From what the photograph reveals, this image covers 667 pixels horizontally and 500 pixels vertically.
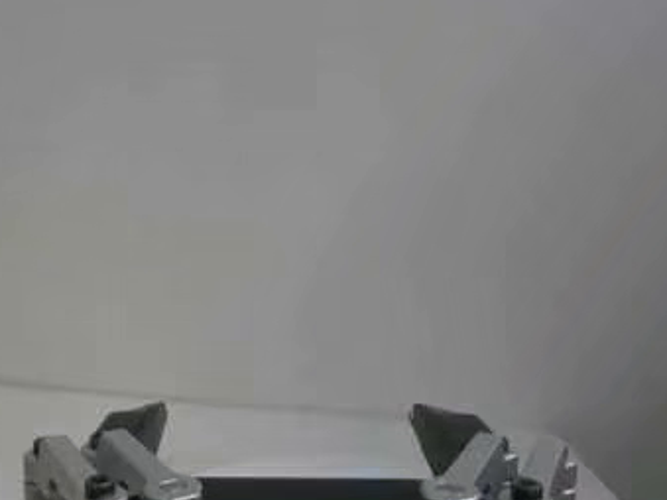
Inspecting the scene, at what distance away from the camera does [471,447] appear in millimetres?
180

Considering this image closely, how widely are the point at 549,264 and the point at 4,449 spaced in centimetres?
50.0

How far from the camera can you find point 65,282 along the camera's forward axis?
608 millimetres

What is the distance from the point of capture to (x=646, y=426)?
642mm

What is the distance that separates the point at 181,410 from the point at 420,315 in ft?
0.805

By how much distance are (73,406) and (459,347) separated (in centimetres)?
37.1

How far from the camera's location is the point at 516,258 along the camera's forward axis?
612 millimetres

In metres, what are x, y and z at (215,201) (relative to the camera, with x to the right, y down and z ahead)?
(-0.112, -0.045, 0.598)

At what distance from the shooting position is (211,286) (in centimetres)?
61.0

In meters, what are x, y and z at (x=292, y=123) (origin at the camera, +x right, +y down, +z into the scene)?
(-0.039, -0.115, 0.588)

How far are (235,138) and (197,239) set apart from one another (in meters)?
0.100

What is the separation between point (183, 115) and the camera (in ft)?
1.918

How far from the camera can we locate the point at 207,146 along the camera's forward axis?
23.21 inches

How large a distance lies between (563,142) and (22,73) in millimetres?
497

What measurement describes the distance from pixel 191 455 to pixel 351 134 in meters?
0.312

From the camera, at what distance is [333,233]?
1.983 ft

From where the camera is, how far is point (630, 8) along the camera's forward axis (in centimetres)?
58.0

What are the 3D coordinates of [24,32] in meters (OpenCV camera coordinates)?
(-0.287, -0.202, 0.571)
